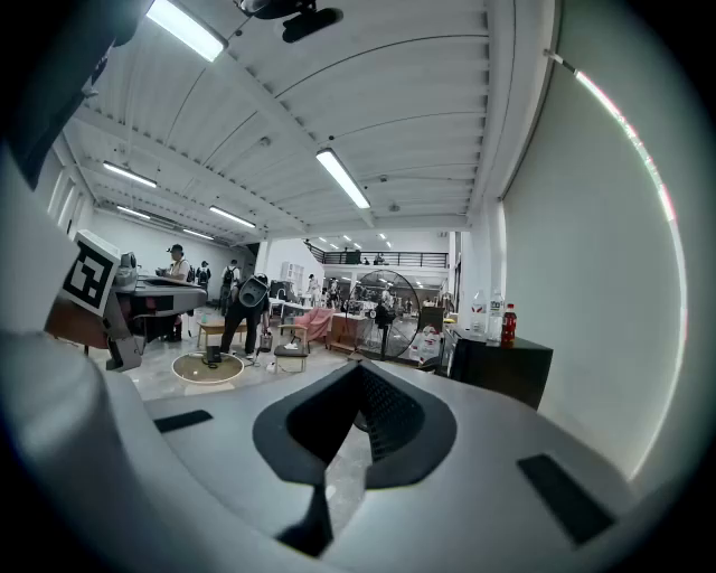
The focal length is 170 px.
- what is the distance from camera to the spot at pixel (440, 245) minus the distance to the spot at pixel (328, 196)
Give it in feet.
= 7.3
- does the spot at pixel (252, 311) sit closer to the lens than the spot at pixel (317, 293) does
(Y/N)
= Y
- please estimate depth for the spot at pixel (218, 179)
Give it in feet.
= 7.5
